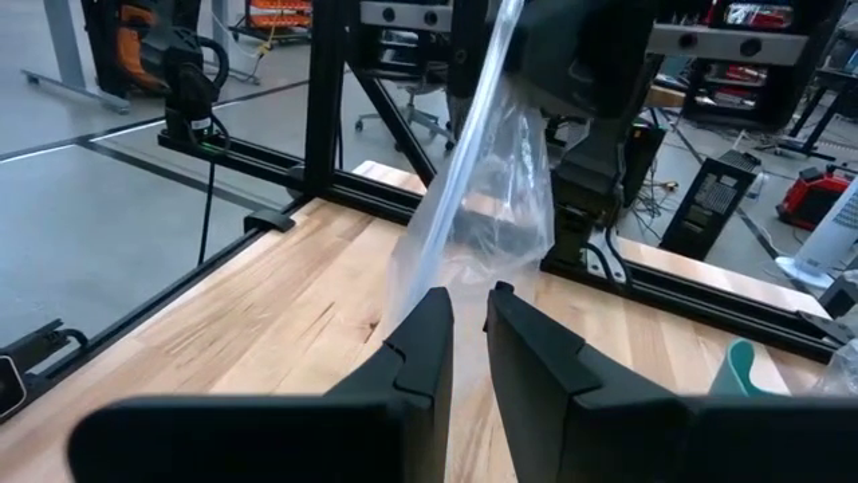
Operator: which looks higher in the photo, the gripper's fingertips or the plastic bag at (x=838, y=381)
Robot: the gripper's fingertips
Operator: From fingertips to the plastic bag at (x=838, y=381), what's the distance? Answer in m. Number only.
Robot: 0.340
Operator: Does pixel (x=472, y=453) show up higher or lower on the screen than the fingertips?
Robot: lower
